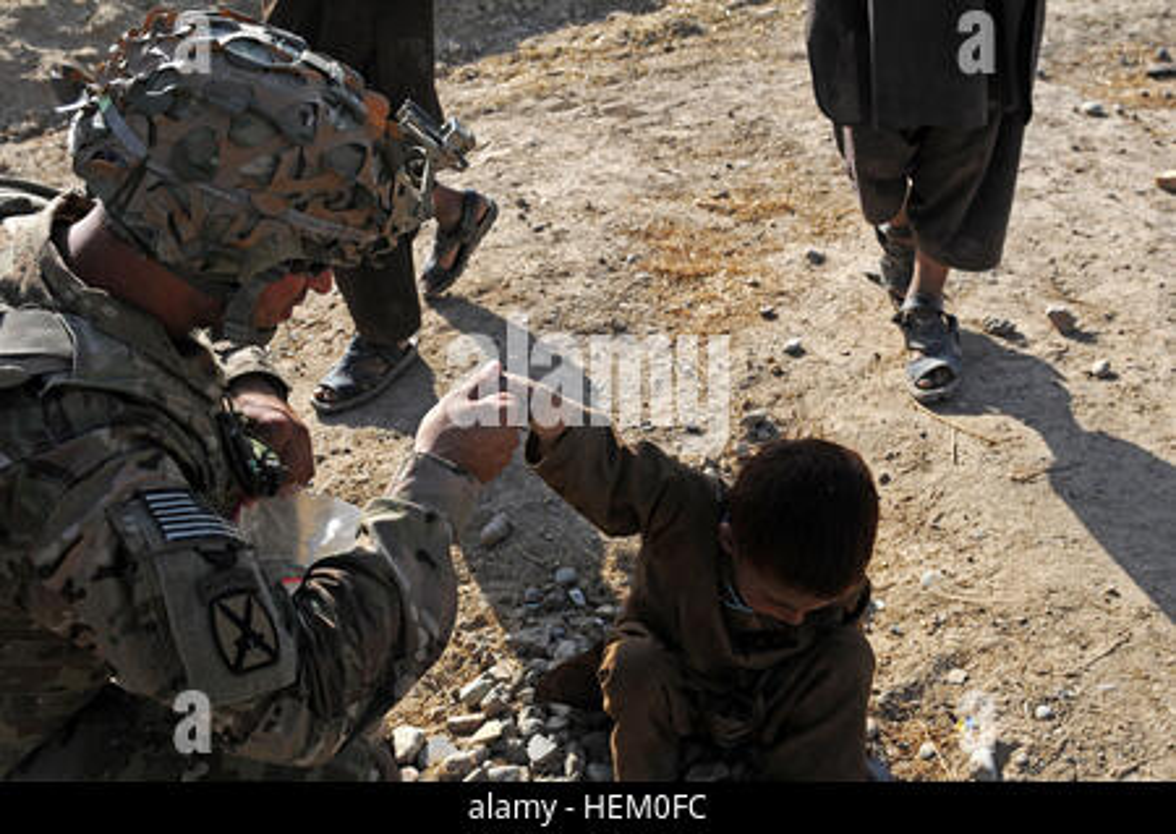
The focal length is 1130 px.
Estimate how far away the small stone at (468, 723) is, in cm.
284.0
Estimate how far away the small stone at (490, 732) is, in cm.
278.5
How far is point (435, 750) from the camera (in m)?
2.78
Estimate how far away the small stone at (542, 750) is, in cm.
270.6
